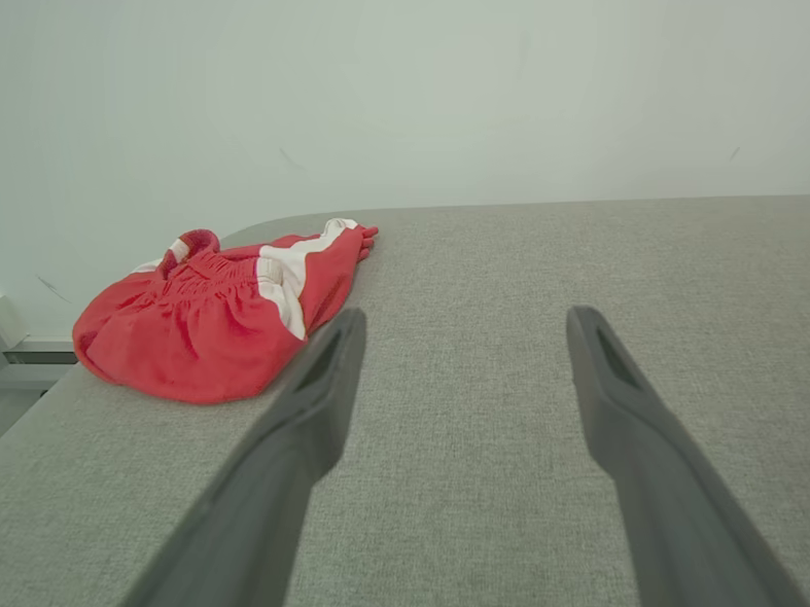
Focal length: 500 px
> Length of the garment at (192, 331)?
18.7 centimetres
